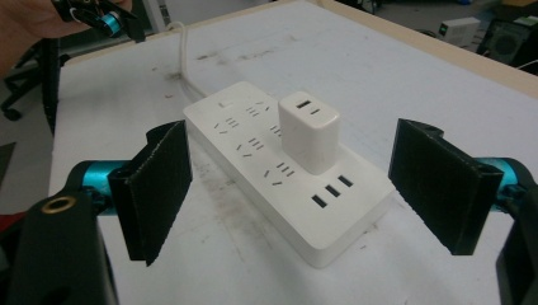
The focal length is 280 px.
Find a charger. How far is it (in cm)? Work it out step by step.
Location: (308, 139)
Edges: (308, 94), (308, 172)
Apparent span = 172 − 94 = 78 px
Actual span ≈ 6.1 cm
Distance = focal length × actual span / apparent span = 280 × 6.1 / 78 = 21.9 cm
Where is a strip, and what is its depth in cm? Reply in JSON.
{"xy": [330, 210], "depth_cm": 19.5}
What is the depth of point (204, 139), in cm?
27.2
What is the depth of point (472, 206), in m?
0.074
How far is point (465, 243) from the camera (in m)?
0.079
